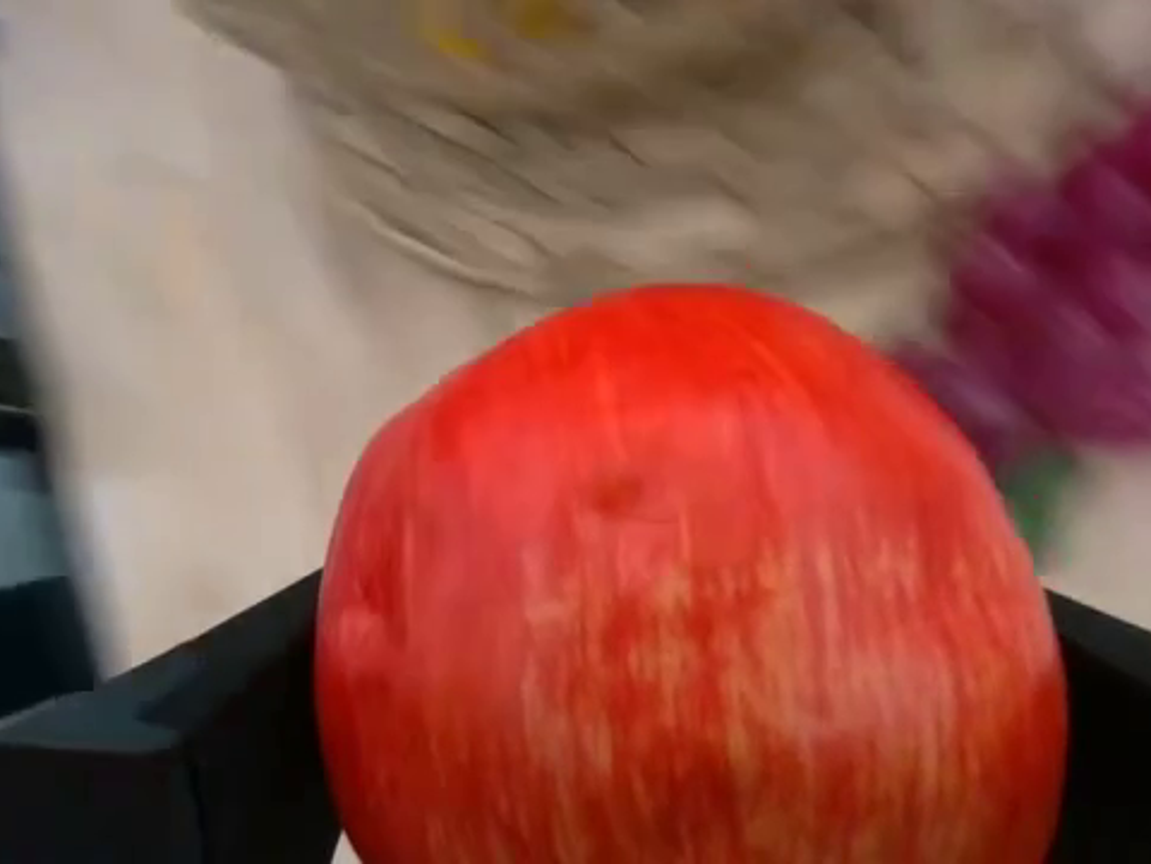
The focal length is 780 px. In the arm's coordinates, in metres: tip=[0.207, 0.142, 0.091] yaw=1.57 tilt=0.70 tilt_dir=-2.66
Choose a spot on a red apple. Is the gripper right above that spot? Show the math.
Red apple: pixel (689, 577)
Going straight down, the gripper lands at: (660, 568)
Offset right in the picture ~ 0.015 m
Offset up in the picture ~ -0.005 m
Picture right, in the arm's axes = (cos(yaw), sin(yaw)) = (cos(1.57), sin(1.57)) = (0.001, 1.000)
Picture up, in the arm's axes = (-sin(yaw), cos(yaw)) = (-1.000, 0.001)
Move = offset right * picture right + offset up * picture up = 0.015 * (0.001, 1.000) + (-0.005) * (-1.000, 0.001) = (0.005, 0.015) m
New position = tip + move = (0.207, 0.142) + (0.005, 0.015) = (0.212, 0.157) m
Distance to move = sqrt(0.005**2 + 0.015**2) = 0.016 m
Lined up (within 0.02 m)? 0.016 < 0.02, so yes
